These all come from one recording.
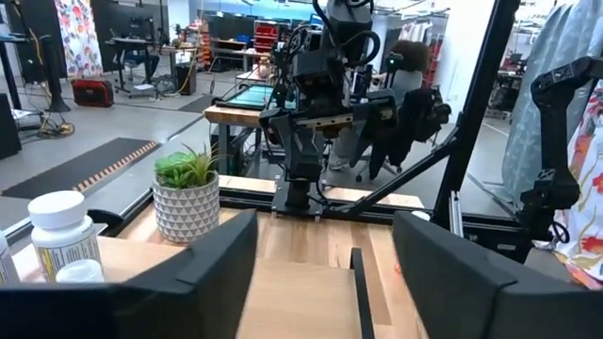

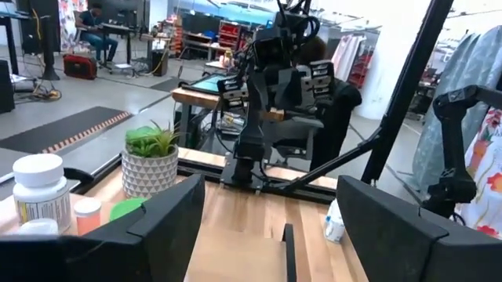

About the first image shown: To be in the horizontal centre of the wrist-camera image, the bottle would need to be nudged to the right.
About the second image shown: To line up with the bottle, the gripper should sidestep left.
